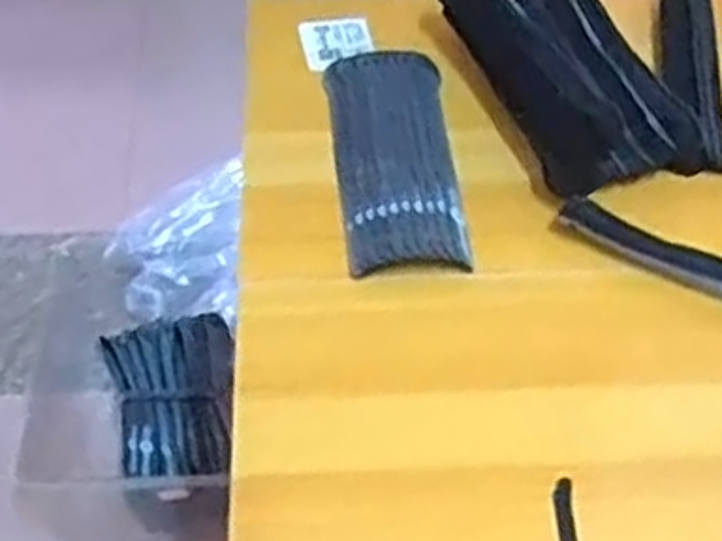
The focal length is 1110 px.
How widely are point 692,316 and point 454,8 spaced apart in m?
0.274

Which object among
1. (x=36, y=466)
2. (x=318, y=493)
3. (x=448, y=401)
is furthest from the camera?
(x=36, y=466)

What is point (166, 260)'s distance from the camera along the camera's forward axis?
1195 mm

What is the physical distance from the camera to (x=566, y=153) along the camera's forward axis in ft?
2.189

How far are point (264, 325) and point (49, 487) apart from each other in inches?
21.22

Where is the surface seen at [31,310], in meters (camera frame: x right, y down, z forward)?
(-0.367, 0.045, 1.257)

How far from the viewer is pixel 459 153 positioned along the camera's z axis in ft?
2.346

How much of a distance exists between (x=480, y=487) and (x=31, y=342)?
803 millimetres

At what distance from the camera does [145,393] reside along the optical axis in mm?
1097

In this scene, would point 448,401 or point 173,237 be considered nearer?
point 448,401

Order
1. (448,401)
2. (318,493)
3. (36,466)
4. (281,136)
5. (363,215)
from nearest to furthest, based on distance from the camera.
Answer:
(318,493)
(448,401)
(363,215)
(281,136)
(36,466)

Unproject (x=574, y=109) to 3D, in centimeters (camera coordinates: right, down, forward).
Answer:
(12.9, -9.7, 66.8)

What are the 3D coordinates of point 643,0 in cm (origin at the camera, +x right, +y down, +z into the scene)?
(21.2, -20.3, 82.7)

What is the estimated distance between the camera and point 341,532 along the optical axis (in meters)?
0.524

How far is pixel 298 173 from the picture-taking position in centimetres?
70.9

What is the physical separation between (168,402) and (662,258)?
2.006ft

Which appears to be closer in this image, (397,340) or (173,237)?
(397,340)

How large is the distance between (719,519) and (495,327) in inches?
6.27

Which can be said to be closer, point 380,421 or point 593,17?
point 380,421

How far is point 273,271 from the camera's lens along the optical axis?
2.085 feet

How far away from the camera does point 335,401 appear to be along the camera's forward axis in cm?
58.2

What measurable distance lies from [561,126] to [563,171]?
2.7cm

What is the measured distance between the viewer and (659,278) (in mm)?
621
